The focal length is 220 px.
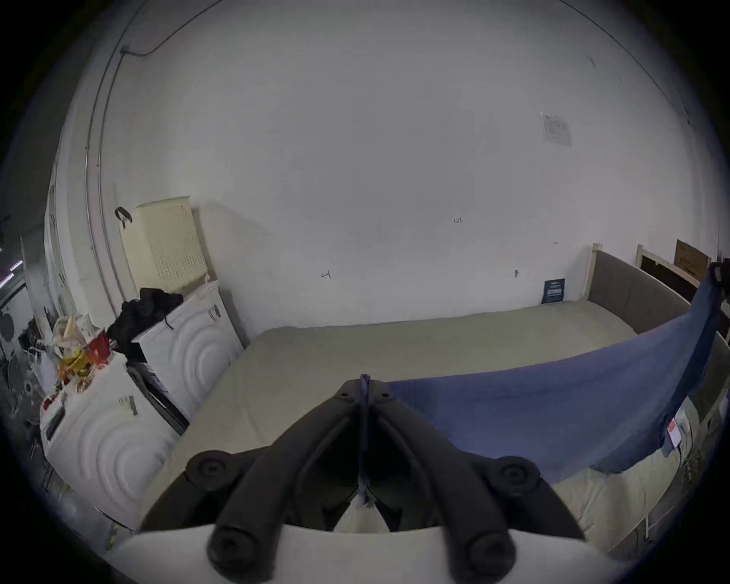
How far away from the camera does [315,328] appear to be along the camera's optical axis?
1.115 m

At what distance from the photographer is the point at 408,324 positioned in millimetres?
1027

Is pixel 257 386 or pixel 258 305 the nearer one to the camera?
pixel 257 386

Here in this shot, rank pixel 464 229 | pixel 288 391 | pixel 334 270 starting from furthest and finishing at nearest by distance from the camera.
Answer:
pixel 334 270
pixel 464 229
pixel 288 391

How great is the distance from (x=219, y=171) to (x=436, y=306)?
1.350 metres

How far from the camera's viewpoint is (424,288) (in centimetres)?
102.4

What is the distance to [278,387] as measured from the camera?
0.725 m

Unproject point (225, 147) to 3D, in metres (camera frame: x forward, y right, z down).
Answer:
(0.792, -0.727, -0.755)

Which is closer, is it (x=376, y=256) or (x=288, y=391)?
(x=288, y=391)

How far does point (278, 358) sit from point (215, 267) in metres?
0.696

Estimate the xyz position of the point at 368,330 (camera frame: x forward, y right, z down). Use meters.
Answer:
(1.031, 0.016, 0.183)

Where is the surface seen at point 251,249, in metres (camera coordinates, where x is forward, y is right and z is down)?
(1.018, -0.596, -0.226)

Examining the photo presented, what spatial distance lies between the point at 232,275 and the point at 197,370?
569mm

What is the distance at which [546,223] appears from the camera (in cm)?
81.6

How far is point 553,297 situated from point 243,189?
1.812 metres

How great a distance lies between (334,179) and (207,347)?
3.242ft

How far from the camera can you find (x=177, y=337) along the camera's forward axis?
671 mm

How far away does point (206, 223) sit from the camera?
97.1 centimetres

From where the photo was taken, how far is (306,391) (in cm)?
70.1

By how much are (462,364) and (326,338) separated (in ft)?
2.050

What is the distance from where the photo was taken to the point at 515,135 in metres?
0.667

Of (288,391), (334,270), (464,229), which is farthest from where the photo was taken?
(334,270)

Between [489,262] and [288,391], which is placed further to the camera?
[489,262]
